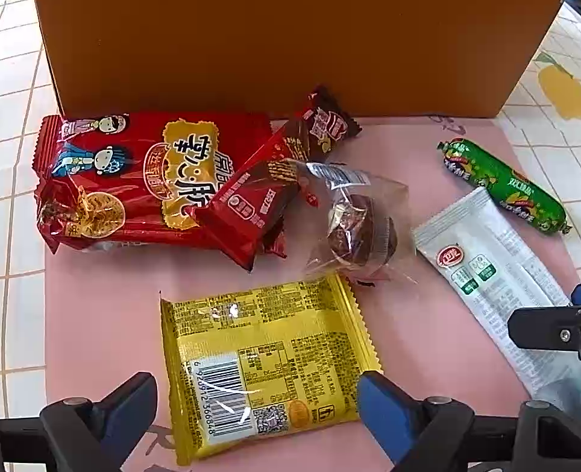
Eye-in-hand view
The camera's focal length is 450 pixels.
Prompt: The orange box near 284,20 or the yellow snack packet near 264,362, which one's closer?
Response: Of the yellow snack packet near 264,362 and the orange box near 284,20, the one in front from the camera's view is the yellow snack packet.

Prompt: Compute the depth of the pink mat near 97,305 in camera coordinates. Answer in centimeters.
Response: The depth of the pink mat near 97,305 is 17.9 centimeters.

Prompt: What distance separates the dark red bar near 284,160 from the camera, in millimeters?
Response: Relative to the camera, the dark red bar near 284,160 sits at a depth of 201 millimeters.

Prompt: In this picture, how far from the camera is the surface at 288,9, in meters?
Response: From the lens, the surface at 288,9 is about 0.194 meters away.

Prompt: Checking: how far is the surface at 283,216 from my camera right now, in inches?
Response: The surface at 283,216 has a depth from the camera of 7.8 inches.

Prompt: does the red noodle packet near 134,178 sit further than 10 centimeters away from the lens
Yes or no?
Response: Yes.

